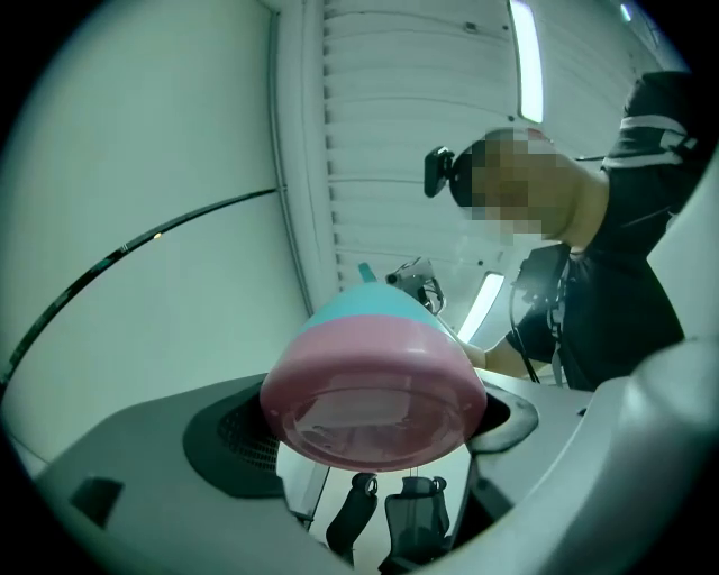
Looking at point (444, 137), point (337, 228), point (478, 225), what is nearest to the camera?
point (444, 137)

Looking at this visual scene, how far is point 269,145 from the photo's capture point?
1.009 metres

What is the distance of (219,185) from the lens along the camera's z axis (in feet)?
2.387

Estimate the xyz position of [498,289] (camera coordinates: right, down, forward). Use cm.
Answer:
(123.4, 0.3, 136.9)

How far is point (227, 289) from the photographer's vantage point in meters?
0.914

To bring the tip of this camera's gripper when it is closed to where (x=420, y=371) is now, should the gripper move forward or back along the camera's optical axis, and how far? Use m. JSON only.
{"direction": "back", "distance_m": 0.047}

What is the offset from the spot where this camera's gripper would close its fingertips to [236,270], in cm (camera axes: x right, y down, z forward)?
(-87.5, -17.9, 86.3)

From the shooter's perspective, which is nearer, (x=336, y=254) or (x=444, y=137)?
(x=444, y=137)

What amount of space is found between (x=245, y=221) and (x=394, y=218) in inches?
51.30

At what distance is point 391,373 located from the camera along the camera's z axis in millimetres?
63

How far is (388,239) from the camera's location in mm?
1762

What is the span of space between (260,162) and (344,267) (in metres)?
1.394

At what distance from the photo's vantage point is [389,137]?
118.6 centimetres

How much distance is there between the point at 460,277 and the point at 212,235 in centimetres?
223.4

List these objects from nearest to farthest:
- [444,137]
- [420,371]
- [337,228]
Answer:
[420,371]
[444,137]
[337,228]

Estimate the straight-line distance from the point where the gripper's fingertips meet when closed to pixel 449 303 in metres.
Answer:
2.201

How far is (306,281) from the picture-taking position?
6.084 ft

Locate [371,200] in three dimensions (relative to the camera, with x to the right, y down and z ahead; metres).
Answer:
(0.046, -0.868, 1.559)

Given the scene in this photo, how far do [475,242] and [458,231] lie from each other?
21.8 cm

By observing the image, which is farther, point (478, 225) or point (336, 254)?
point (336, 254)

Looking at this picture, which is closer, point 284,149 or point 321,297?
point 284,149

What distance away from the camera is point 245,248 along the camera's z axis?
1.027m

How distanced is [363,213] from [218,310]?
58.67 inches

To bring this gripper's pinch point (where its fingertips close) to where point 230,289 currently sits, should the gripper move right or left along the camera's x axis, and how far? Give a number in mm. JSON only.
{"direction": "left", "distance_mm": 894}

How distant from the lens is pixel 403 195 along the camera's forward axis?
57.84 inches

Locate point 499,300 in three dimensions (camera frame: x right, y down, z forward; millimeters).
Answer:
(1640, 143, 1797)

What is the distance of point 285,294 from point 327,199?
1.043 metres
